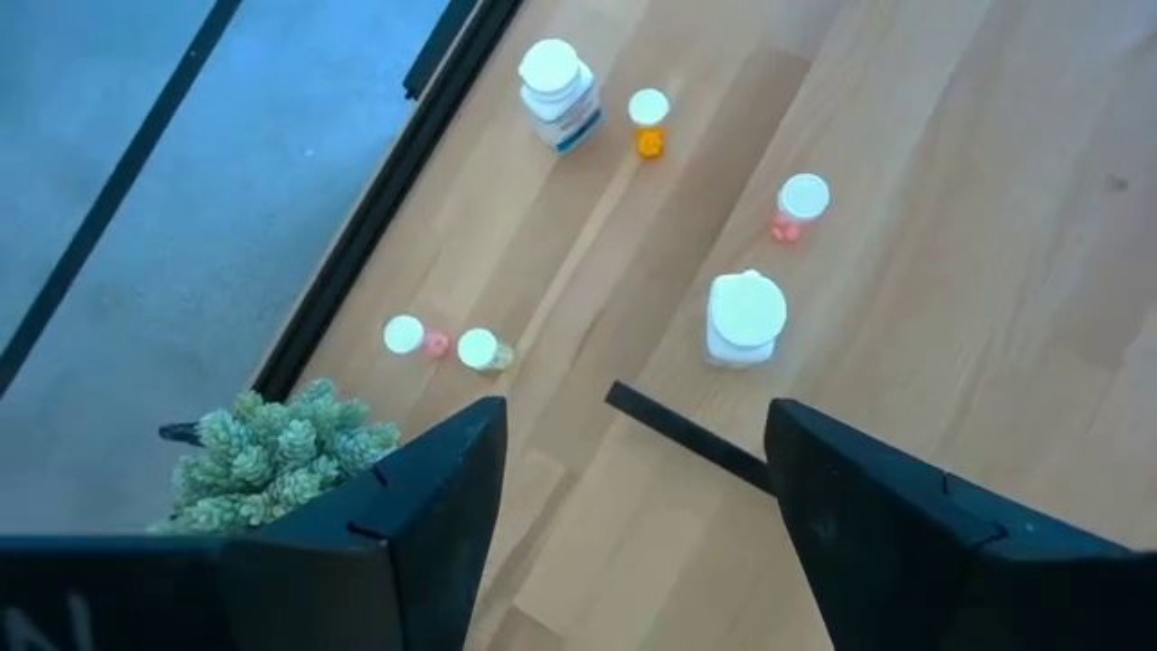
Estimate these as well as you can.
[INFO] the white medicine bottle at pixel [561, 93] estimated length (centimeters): 8.4
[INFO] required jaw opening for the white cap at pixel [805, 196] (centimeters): 2.9
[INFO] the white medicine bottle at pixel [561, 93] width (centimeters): 5.3
